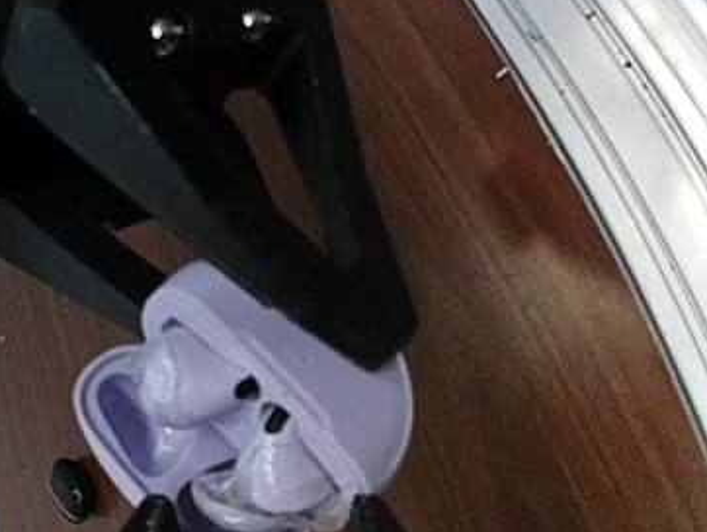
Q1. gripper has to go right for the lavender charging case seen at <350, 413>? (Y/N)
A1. Y

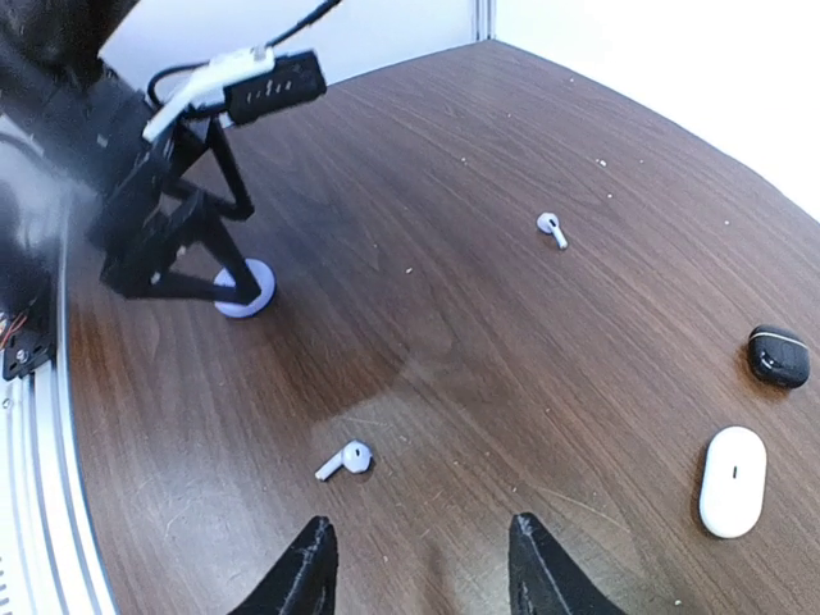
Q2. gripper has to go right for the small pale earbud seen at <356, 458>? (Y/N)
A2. N

